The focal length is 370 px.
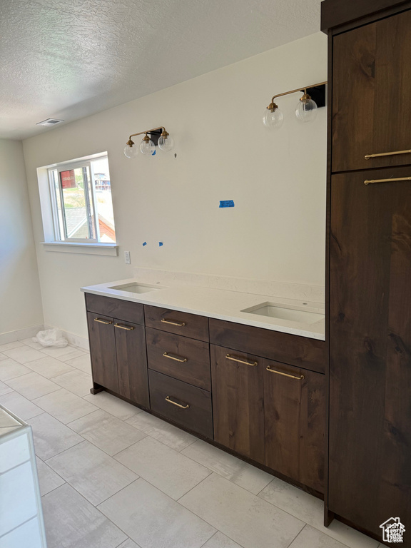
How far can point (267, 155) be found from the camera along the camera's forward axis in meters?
2.41

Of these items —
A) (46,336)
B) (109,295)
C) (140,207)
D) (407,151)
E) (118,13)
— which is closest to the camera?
(407,151)

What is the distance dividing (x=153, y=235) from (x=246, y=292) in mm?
1081

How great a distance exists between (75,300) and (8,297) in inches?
37.4

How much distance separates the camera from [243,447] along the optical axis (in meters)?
2.12

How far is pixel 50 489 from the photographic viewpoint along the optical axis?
6.81 feet

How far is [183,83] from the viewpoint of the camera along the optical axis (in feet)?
9.21

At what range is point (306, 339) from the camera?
69.0 inches

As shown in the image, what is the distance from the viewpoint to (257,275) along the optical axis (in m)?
2.60

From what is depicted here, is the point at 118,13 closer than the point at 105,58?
Yes

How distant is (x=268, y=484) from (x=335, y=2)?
2.24 meters

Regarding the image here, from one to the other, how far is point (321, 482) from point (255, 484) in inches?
15.3

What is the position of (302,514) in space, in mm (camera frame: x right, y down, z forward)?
(473, 1170, 1814)

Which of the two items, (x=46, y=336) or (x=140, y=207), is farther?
(x=46, y=336)

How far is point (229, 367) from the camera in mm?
2104

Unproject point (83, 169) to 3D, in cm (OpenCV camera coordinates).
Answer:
(-134, -114, 408)

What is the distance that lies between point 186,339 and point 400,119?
160 centimetres

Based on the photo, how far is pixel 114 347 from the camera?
2891mm

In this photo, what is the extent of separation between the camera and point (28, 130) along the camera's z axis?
409cm

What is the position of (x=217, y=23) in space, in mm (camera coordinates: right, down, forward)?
(65, -1308, 1947)

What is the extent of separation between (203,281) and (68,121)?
7.55ft

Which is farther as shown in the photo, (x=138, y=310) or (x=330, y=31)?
(x=138, y=310)

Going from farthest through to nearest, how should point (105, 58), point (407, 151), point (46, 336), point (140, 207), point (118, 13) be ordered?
point (46, 336) → point (140, 207) → point (105, 58) → point (118, 13) → point (407, 151)
